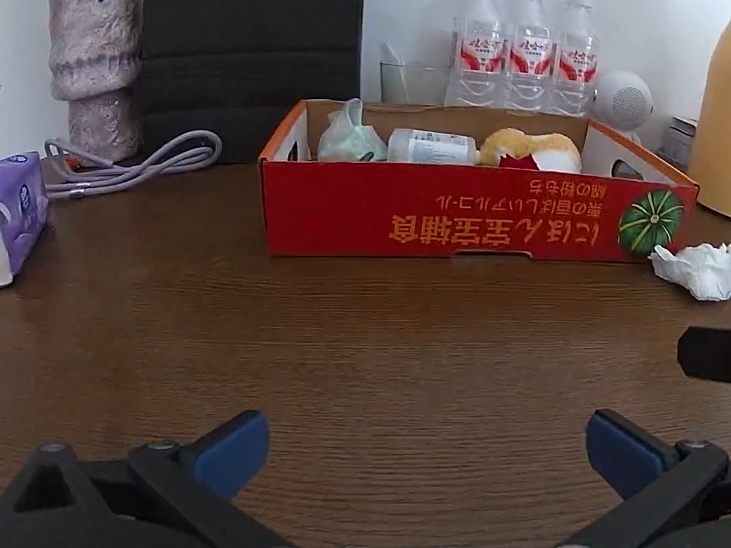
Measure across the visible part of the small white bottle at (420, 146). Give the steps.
True span ~ 8.3 cm
Opposite edges: (387, 145), (475, 149)
Span in the image = sqrt((475 - 387)**2 + (149 - 145)**2) = 88 px
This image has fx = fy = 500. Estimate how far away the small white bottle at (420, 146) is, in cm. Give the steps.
Distance = focal length * true span / span in the image = 500 * 8.3 / 88 = 47.2 cm
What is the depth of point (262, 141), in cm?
51.6
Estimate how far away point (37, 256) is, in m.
0.32
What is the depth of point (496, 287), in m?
0.33
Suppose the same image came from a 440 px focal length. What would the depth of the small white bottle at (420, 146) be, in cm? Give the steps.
Distance = focal length * true span / span in the image = 440 * 8.3 / 88 = 41.5 cm
